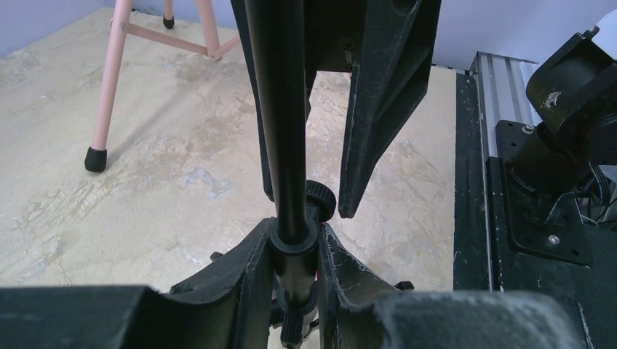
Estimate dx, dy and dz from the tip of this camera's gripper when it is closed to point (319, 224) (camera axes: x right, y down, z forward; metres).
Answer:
(0.010, -0.004, -0.017)

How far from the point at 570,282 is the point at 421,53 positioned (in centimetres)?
27.6

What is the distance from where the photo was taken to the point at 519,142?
1.295 ft

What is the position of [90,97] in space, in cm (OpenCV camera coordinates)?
(-31.3, -11.0, 43.8)

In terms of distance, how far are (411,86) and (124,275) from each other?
0.912ft

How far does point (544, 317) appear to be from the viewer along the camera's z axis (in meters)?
0.031

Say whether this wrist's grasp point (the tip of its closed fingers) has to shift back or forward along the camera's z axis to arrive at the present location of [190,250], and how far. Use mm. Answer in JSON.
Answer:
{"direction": "forward", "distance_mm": 142}

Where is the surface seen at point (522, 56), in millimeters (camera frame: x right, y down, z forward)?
(364, -208, 540)

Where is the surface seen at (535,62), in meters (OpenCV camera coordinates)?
(0.388, -0.198, 0.540)

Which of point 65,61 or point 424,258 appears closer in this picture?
point 424,258

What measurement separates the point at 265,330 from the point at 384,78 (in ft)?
0.331

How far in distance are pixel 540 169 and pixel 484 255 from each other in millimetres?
107

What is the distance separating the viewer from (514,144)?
1.290ft

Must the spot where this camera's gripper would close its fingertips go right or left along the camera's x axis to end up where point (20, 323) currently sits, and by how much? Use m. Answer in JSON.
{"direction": "left", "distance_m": 0.021}

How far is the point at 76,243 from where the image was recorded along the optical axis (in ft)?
0.954

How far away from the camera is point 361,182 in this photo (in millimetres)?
122

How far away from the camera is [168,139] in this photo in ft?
1.270

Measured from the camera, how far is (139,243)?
29.3 cm

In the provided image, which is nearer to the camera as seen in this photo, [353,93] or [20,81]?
[353,93]

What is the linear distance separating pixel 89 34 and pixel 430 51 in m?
0.650

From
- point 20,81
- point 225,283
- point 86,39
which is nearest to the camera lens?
point 225,283

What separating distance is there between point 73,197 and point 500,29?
0.653m

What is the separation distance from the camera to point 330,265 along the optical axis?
91 millimetres

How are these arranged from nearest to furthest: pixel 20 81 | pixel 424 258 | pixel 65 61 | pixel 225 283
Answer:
pixel 225 283 → pixel 424 258 → pixel 20 81 → pixel 65 61

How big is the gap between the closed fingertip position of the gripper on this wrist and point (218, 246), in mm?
172

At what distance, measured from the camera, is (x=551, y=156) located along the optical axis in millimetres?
300

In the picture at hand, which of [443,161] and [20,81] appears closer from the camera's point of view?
[443,161]
